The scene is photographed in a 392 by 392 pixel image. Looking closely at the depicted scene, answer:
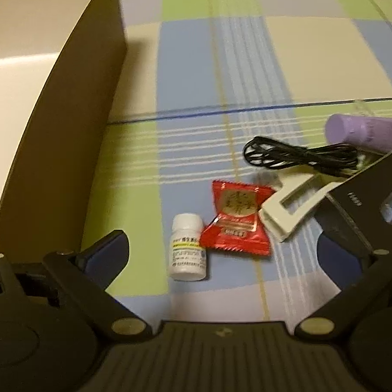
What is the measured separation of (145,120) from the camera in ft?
1.039

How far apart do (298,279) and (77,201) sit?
18.6 cm

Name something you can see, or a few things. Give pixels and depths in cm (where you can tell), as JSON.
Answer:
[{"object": "checked tablecloth", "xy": [319, 55], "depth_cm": 35.7}, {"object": "white clip", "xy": [292, 206], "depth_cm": 25.4}, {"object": "black cable", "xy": [301, 156]}, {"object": "purple cylinder", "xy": [362, 131], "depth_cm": 24.1}, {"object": "red sachet", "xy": [236, 223], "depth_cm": 23.3}, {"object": "white pill bottle", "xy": [189, 254], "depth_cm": 22.6}]

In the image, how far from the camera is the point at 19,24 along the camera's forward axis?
1.046 ft

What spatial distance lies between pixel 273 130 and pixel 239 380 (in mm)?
285

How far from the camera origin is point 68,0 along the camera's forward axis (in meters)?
0.295

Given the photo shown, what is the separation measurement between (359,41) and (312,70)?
11.6 centimetres

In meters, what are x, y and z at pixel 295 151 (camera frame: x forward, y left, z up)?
(0.234, -0.075, 0.033)

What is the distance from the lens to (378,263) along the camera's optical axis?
86 millimetres

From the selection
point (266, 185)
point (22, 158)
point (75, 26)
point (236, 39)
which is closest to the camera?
point (22, 158)

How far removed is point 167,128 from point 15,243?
196 mm

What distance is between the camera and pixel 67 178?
0.743 ft

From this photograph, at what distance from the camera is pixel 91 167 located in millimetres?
280

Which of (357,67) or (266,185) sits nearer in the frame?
(266,185)

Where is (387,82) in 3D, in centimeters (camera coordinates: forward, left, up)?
(33.5, -24.1, 13.8)

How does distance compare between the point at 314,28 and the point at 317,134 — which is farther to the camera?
the point at 314,28

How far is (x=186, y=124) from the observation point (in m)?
0.313

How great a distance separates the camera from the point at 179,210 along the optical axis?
272mm
